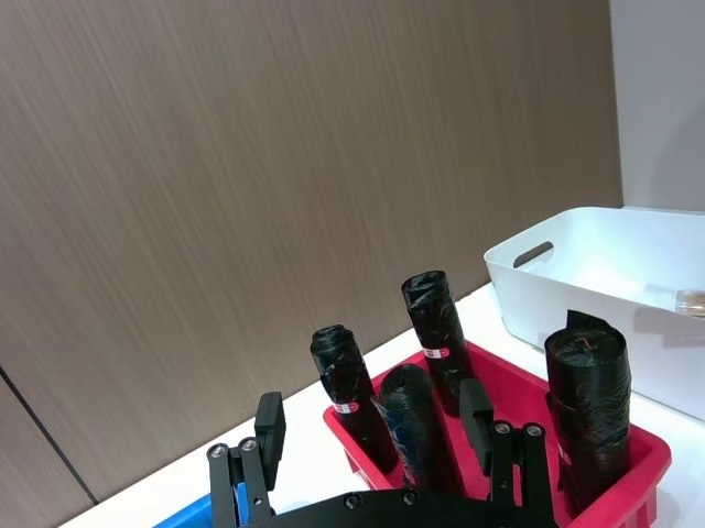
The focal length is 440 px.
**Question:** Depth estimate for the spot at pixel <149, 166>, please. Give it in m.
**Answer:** 0.477

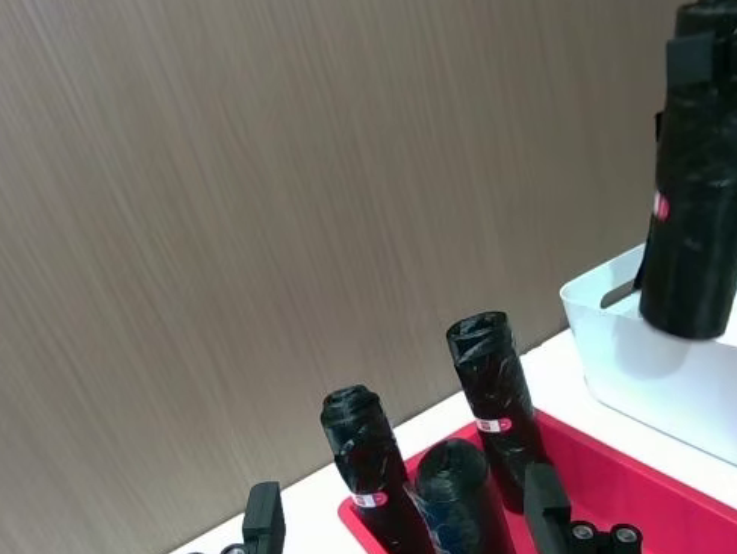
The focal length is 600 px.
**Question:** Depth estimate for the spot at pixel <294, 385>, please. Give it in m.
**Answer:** 0.587

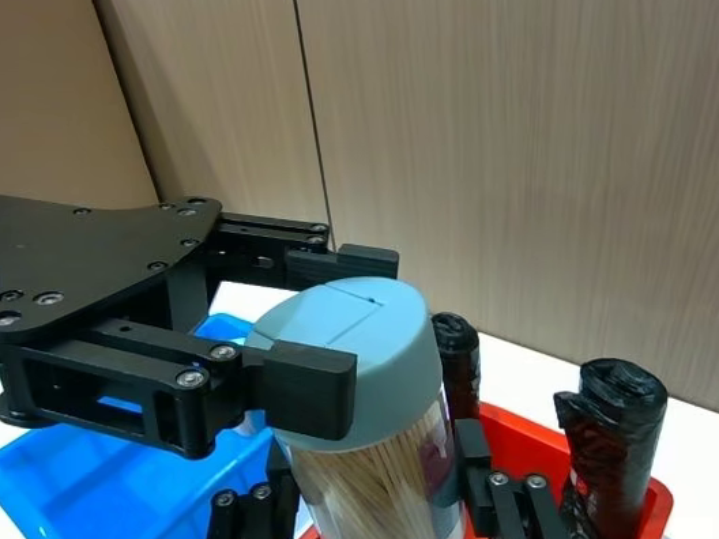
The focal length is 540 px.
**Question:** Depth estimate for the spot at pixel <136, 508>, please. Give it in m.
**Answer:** 0.452

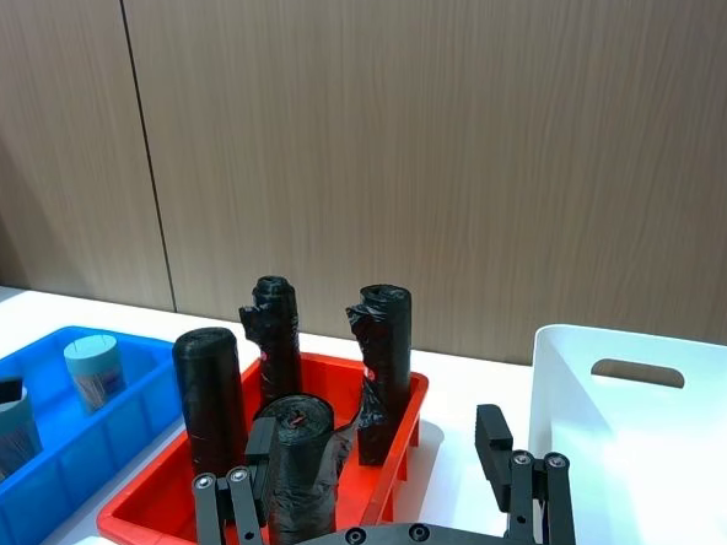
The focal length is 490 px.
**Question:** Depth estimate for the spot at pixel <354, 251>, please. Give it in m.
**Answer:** 0.637

